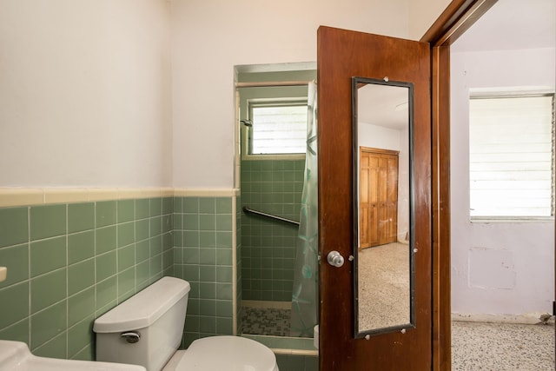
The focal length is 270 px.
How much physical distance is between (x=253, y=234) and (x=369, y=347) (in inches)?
60.7

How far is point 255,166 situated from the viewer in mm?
2625

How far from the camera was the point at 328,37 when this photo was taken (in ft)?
3.99

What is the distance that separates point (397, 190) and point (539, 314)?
6.56 ft

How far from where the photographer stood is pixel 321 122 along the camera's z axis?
121 centimetres

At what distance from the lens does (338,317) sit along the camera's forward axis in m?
1.25

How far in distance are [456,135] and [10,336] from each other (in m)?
2.80

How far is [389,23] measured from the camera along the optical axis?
157 cm

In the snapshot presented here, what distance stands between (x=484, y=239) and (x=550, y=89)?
138cm

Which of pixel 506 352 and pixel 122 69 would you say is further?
pixel 506 352

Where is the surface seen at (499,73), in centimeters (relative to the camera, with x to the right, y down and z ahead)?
(182, -92, 220)

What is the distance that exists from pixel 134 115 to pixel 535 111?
3.16 metres

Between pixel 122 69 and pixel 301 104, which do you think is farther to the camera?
pixel 301 104

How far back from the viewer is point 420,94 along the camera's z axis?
1357 millimetres

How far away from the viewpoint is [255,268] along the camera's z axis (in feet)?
8.68

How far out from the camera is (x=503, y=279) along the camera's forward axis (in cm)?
221

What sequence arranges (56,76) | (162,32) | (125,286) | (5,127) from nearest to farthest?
(5,127), (56,76), (125,286), (162,32)

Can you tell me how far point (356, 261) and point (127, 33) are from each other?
1513 millimetres

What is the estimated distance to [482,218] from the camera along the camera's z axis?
7.51 feet

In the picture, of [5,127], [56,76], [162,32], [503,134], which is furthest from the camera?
[503,134]

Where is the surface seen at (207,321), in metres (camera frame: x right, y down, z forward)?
(-0.44, 0.84, 1.65)

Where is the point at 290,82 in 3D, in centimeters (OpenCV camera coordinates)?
(8, -64, 168)

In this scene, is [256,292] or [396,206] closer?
[396,206]
